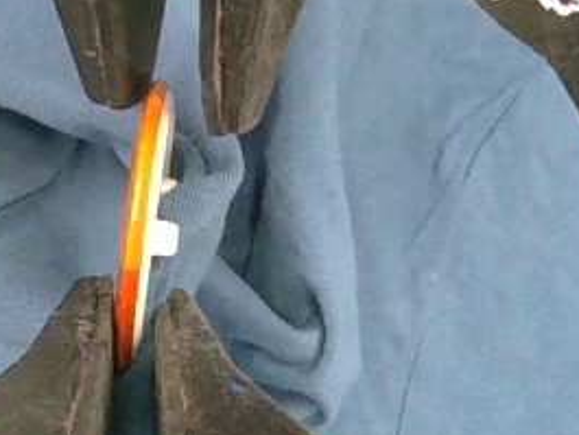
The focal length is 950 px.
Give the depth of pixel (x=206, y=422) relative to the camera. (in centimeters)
About 9.0 centimeters.
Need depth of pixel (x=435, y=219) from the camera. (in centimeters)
About 29.3 centimeters.
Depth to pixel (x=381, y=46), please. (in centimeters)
About 28.6 centimeters.
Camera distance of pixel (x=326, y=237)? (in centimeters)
About 22.5 centimeters.
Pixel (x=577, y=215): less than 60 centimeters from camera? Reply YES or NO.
YES.
